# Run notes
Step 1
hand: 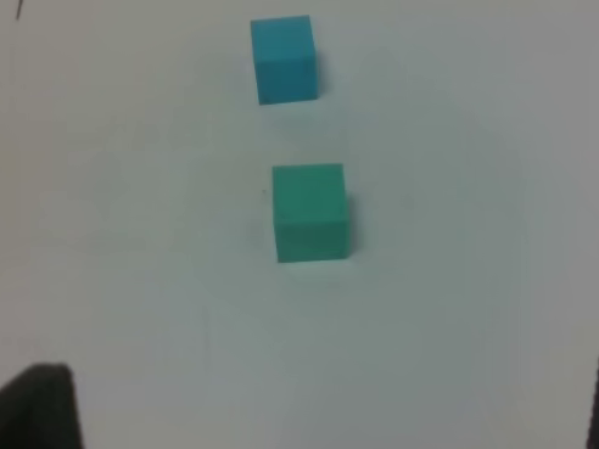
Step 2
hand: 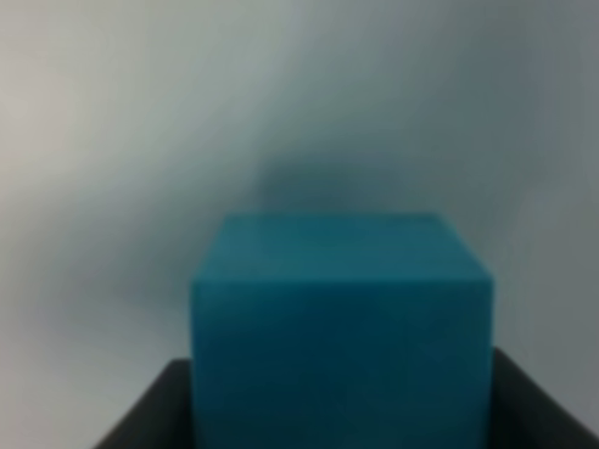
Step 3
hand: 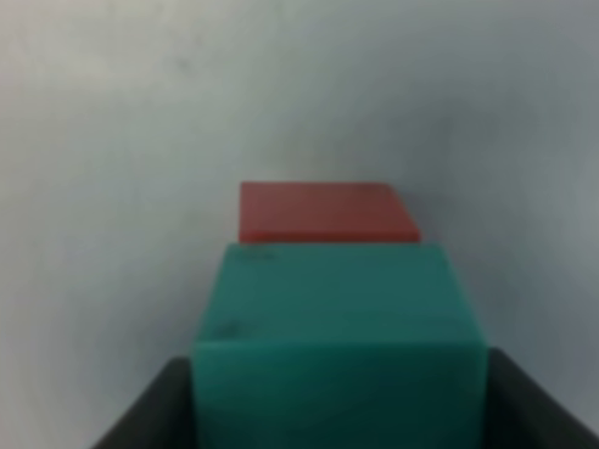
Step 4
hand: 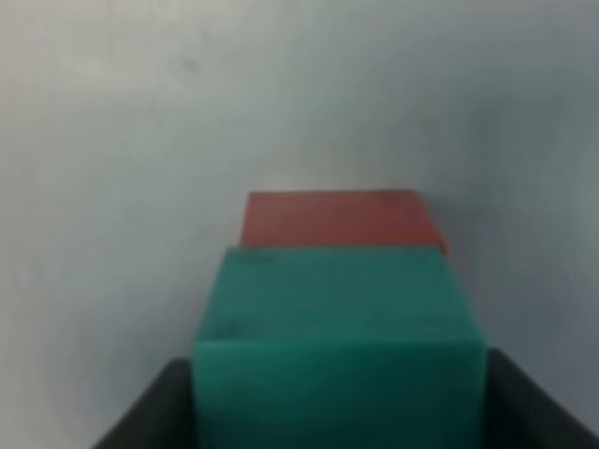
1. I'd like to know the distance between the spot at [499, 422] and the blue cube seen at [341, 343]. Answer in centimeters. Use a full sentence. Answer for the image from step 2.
As the crow flies, the spot at [499, 422] to the blue cube seen at [341, 343] is 2.6cm.
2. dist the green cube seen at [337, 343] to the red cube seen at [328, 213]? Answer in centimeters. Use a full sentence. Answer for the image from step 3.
The straight-line distance between the green cube seen at [337, 343] and the red cube seen at [328, 213] is 6.0cm.
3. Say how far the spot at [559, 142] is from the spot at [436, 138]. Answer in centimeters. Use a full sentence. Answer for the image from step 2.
A string stretched from the spot at [559, 142] to the spot at [436, 138] would measure 2.5cm.
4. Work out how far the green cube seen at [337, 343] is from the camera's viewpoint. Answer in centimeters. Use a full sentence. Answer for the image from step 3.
The distance from the camera to the green cube seen at [337, 343] is 11.4cm.
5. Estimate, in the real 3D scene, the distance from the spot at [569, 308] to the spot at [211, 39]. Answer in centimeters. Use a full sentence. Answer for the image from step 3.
Going straight from the spot at [569, 308] to the spot at [211, 39] covers 12.5cm.
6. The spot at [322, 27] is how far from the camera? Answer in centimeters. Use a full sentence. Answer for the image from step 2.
Measured from the camera, the spot at [322, 27] is 13.6cm away.
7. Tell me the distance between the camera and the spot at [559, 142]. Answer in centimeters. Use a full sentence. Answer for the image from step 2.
The z-distance from the camera to the spot at [559, 142] is 14.8cm.
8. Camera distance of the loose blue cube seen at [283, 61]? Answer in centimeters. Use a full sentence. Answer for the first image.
The range from the camera to the loose blue cube seen at [283, 61] is 47.7cm.
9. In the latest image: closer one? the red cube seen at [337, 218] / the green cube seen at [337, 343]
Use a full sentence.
Between the red cube seen at [337, 218] and the green cube seen at [337, 343], the one closer to the camera is the green cube.
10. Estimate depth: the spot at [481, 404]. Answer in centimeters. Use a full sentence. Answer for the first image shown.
Seen from the camera, the spot at [481, 404] lies at a depth of 37.4cm.
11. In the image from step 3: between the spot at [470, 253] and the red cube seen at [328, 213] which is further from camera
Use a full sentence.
Looking at the spot at [470, 253] and the red cube seen at [328, 213], the one further back is the spot at [470, 253].
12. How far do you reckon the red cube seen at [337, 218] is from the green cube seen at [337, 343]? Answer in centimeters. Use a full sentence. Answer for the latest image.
Going straight from the red cube seen at [337, 218] to the green cube seen at [337, 343] covers 5.2cm.
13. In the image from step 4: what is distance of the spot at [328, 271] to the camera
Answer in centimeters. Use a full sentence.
The spot at [328, 271] is at a depth of 13.0cm.
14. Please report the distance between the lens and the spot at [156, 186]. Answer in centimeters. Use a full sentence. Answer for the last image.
The camera is separated from the spot at [156, 186] by 16.9cm.
